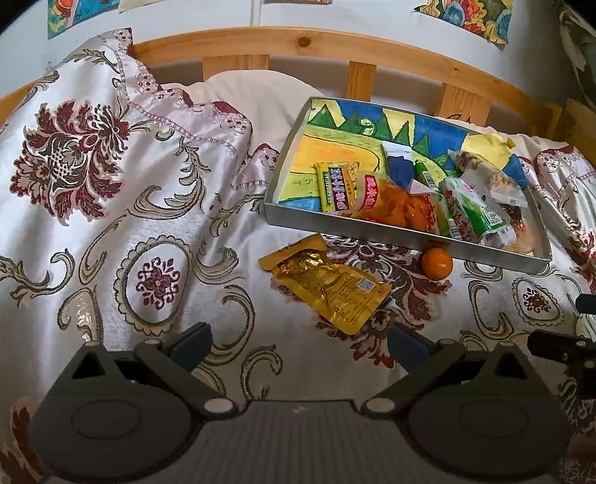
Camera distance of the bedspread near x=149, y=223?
8.2 inches

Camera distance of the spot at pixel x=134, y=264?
7.2 inches

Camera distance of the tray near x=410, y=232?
10.1 inches

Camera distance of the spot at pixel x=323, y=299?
8.9 inches

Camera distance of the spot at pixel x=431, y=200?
10.5 inches

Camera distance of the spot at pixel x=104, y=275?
6.6 inches

